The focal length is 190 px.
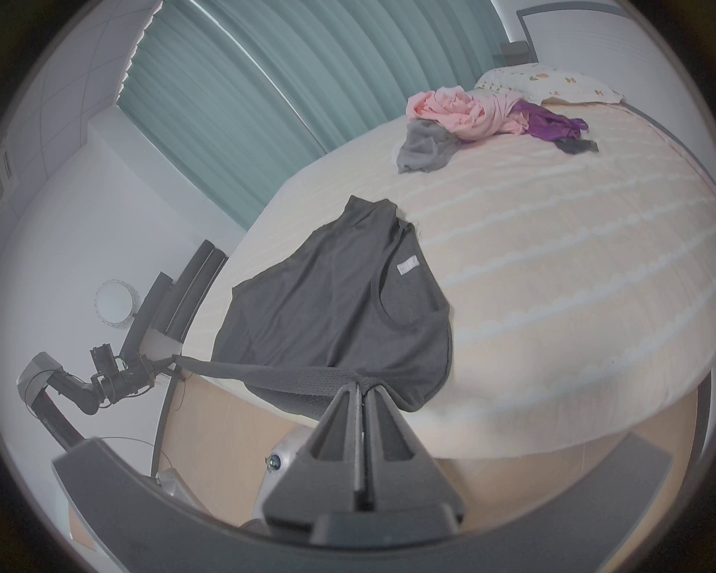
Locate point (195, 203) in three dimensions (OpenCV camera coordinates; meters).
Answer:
(-2.077, -1.071, 1.890)

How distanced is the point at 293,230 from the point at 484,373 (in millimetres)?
628

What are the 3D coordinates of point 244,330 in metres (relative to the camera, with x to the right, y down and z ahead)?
(-0.275, 0.105, 0.423)

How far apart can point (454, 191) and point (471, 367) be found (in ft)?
1.01

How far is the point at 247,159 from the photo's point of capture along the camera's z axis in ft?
5.15

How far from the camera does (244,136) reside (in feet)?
4.46

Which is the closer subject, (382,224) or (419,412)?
(419,412)

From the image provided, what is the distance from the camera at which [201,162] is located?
62.20 inches

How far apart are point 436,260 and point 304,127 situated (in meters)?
1.74

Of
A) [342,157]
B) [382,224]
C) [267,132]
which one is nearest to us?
[382,224]

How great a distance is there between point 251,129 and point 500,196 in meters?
2.04

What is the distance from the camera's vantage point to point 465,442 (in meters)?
0.14

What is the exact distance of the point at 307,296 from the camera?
35.8cm

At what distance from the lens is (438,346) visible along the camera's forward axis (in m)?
0.20

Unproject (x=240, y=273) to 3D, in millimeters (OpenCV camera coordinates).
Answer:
(-465, -54, 693)

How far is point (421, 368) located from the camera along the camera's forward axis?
196 mm

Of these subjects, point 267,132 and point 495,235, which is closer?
point 495,235

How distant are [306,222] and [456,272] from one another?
1.638ft

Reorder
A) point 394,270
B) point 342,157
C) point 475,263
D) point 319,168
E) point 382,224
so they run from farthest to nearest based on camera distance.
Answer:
point 319,168, point 342,157, point 382,224, point 394,270, point 475,263

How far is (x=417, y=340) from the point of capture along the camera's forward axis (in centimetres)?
21.3

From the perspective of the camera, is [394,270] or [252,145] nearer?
[394,270]

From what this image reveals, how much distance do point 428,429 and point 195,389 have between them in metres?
2.08

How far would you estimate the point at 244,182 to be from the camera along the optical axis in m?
1.80
